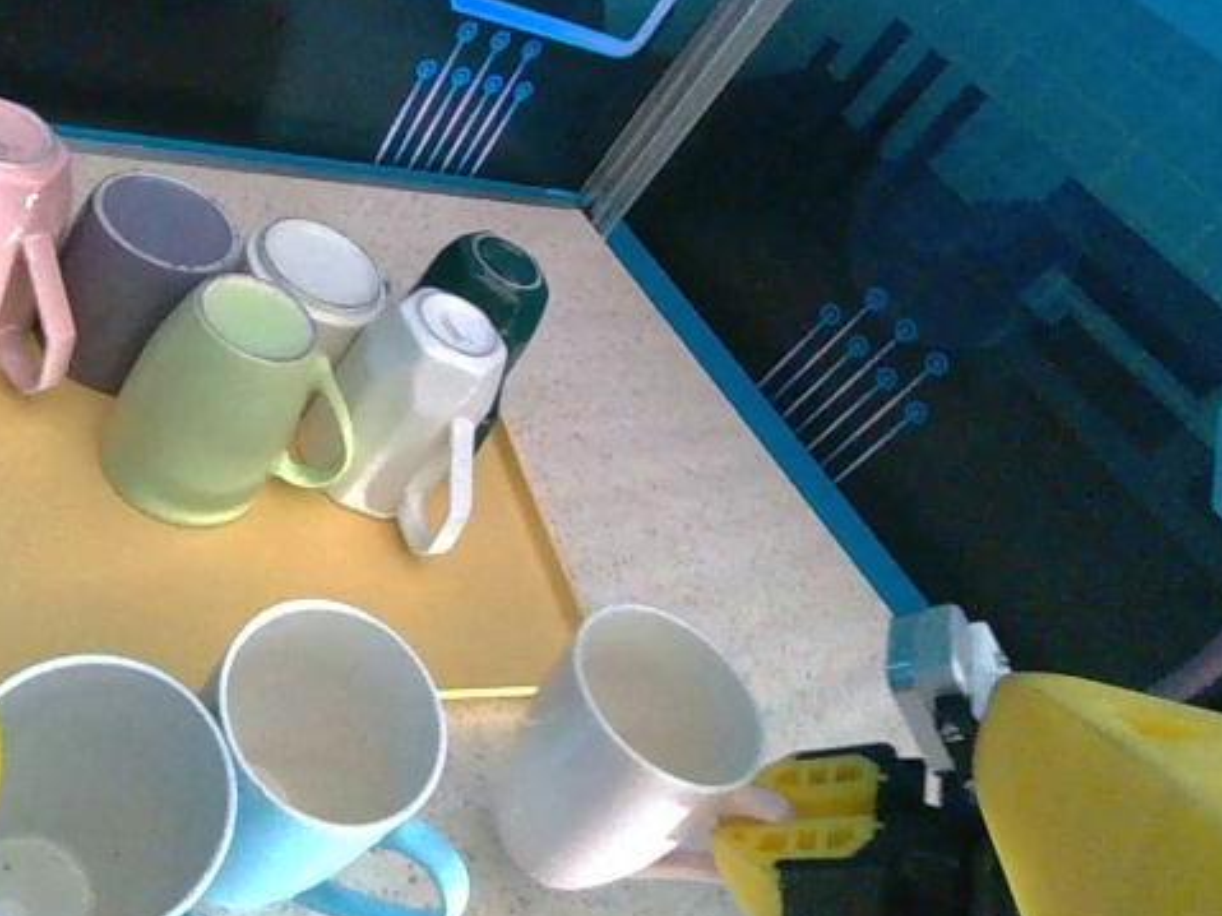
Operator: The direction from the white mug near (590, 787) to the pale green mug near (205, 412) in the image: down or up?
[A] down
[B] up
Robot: [B] up
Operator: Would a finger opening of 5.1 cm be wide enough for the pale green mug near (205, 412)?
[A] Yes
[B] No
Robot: [B] No
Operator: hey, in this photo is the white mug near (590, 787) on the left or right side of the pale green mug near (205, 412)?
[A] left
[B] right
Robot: [B] right
